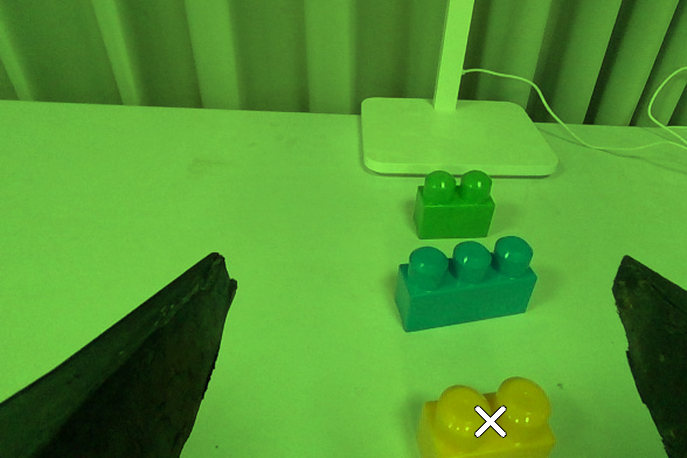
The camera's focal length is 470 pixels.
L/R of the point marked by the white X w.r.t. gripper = right
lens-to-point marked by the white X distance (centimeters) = 22.3
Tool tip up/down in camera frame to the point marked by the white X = down
